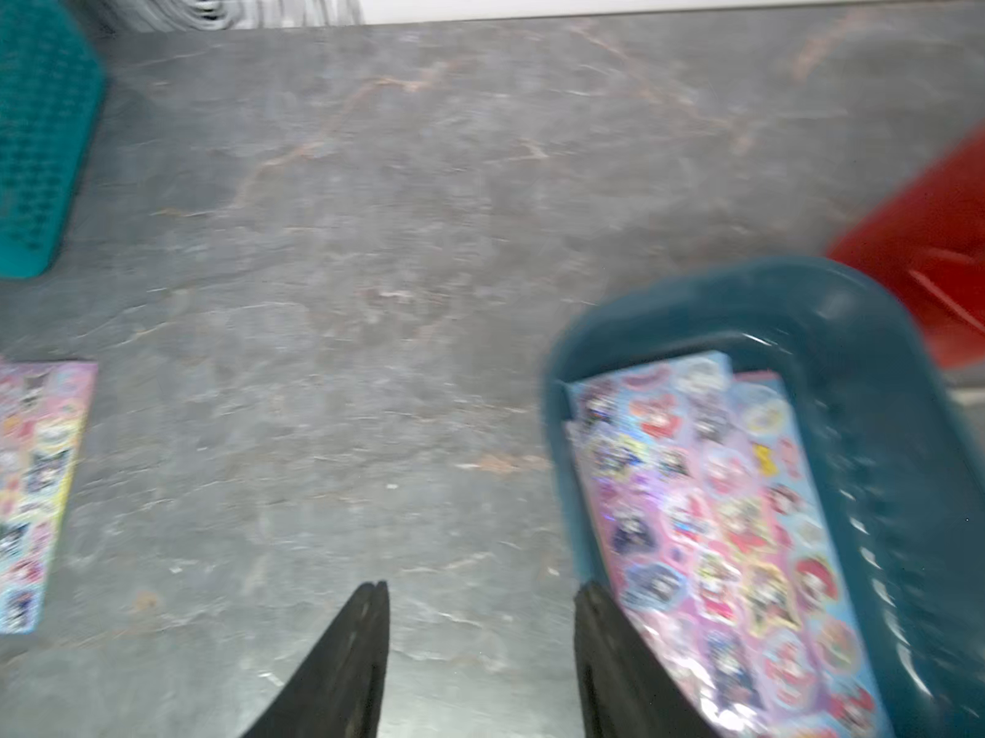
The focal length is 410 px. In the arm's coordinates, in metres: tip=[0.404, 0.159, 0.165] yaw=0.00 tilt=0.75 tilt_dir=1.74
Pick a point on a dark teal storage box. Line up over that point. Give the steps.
Dark teal storage box: pixel (969, 647)
Going straight down, the gripper lands at: (521, 536)
Gap right in the picture ~ 0.183 m
Gap up in the picture ~ -0.031 m
Picture right, in the arm's axes = (cos(yaw), sin(yaw)) = (cos(0.00), sin(0.00)) = (1.000, 0.000)
Picture up, in the arm's axes = (-sin(yaw), cos(yaw)) = (0.000, 1.000)
Move = gap right * picture right + gap up * picture up = 0.183 * (1.000, 0.000) + (-0.031) * (0.000, 1.000) = (0.183, -0.031) m
New position = tip + move = (0.404, 0.159) + (0.183, -0.031) = (0.587, 0.128) m
Distance to move = sqrt(0.183**2 + (-0.031)**2) = 0.186 m
Lined up before moving (within 0.02 m)? 0.186 >= 0.02, so no
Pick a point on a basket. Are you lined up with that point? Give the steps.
Basket: pixel (0, 124)
Going straight down, the gripper lands at: (521, 536)
Gap right in the picture ~ -0.349 m
Gap up in the picture ~ 0.248 m
Picture right, in the arm's axes = (cos(yaw), sin(yaw)) = (cos(0.00), sin(0.00)) = (1.000, 0.000)
Picture up, in the arm's axes = (-sin(yaw), cos(yaw)) = (0.000, 1.000)
Move = gap right * picture right + gap up * picture up = -0.349 * (1.000, 0.000) + 0.248 * (0.000, 1.000) = (-0.349, 0.248) m
New position = tip + move = (0.404, 0.159) + (-0.349, 0.248) = (0.055, 0.407) m
Distance to move = sqrt((-0.349)**2 + 0.248**2) = 0.428 m
Lined up (within 0.02 m)? 0.428 >= 0.02, so no
